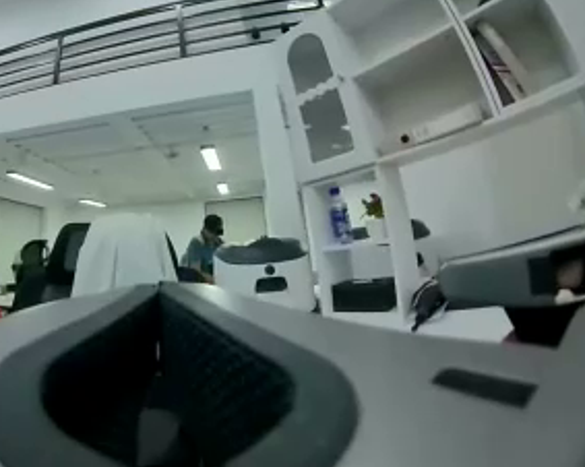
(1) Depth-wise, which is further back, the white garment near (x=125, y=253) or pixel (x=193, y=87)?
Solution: Pixel (x=193, y=87) is the more distant one.
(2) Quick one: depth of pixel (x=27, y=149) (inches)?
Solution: Somewhere near 118.8 inches.
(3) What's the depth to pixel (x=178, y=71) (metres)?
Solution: The camera is 2.465 metres from pixel (x=178, y=71).
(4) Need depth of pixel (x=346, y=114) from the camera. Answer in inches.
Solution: Estimated at 43.5 inches.
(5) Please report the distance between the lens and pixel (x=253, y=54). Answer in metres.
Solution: The depth is 2.578 metres.
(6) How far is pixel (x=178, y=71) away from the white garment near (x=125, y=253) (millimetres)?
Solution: Around 2413 millimetres, point to point.
